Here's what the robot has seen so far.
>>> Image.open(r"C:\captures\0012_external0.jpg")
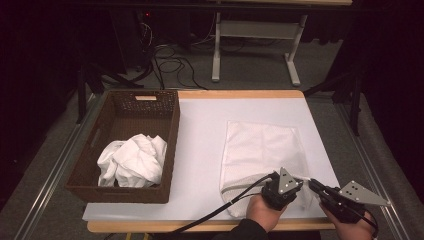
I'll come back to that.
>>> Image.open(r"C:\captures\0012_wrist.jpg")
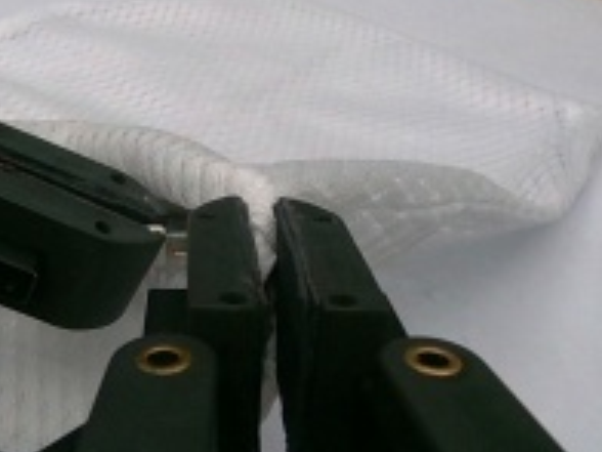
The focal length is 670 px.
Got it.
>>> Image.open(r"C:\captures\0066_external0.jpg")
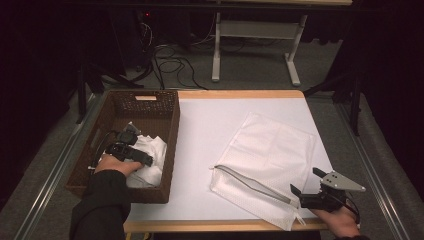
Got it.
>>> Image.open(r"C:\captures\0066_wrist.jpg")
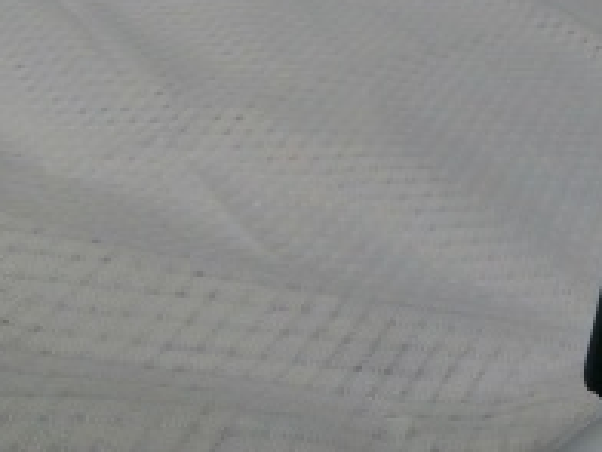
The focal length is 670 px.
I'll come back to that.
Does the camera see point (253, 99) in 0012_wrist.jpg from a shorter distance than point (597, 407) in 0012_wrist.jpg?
no

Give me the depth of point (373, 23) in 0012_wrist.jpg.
38.4 centimetres

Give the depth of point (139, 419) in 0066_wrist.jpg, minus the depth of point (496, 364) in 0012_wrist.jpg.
-6.8 centimetres

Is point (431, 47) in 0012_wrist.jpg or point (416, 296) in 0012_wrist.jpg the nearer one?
point (416, 296) in 0012_wrist.jpg

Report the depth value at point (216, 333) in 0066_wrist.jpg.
16.7 centimetres

